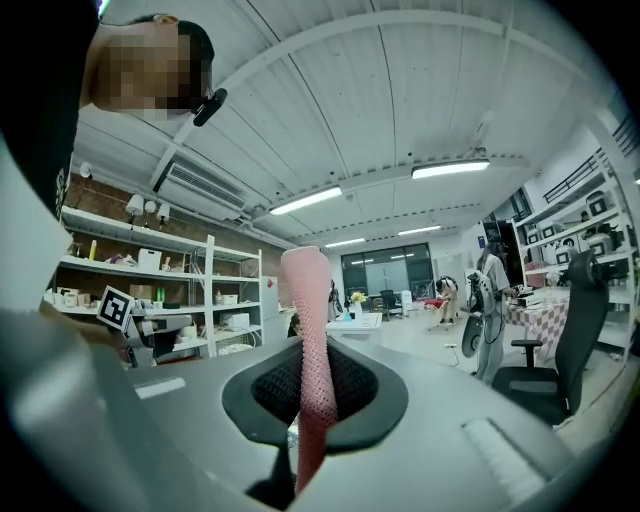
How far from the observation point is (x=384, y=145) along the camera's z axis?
5.166 feet

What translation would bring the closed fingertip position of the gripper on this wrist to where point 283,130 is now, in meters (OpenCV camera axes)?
(-0.389, -1.487, 1.243)

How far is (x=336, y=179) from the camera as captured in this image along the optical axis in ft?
7.401

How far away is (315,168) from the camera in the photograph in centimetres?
198.7

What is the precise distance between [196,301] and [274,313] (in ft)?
4.771

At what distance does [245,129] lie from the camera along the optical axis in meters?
1.244

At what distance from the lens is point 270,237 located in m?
3.465

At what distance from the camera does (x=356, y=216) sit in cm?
358.7

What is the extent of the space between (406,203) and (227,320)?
4133mm

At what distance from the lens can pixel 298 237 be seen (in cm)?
473.6

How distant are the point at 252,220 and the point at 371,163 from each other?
2.432 m

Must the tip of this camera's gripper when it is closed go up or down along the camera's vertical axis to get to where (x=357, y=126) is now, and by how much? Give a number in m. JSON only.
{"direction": "up", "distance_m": 1.545}

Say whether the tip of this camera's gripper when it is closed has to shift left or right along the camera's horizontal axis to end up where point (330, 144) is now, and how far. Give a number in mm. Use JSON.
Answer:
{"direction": "right", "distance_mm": 145}

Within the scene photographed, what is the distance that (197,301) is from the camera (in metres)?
2.021

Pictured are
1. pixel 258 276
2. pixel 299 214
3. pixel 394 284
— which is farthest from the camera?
pixel 394 284

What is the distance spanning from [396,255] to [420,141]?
397.3cm

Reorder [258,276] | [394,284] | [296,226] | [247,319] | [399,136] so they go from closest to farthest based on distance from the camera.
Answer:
[399,136] → [247,319] → [258,276] → [296,226] → [394,284]

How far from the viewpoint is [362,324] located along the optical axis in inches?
60.40

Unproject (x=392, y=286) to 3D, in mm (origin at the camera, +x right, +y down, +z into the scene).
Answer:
(2499, 918, 4812)

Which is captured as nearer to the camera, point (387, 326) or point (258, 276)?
point (258, 276)

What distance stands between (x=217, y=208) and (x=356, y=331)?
2661mm

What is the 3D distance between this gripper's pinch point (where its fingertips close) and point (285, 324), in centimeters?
342.6

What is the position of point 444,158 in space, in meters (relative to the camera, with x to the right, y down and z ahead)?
(1.885, -1.525, 1.625)

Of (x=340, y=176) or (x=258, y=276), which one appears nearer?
(x=340, y=176)

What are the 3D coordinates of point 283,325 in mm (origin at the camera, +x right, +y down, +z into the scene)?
(-772, 1425, 3064)

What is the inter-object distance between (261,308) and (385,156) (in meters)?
3.122

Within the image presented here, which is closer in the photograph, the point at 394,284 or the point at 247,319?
the point at 247,319
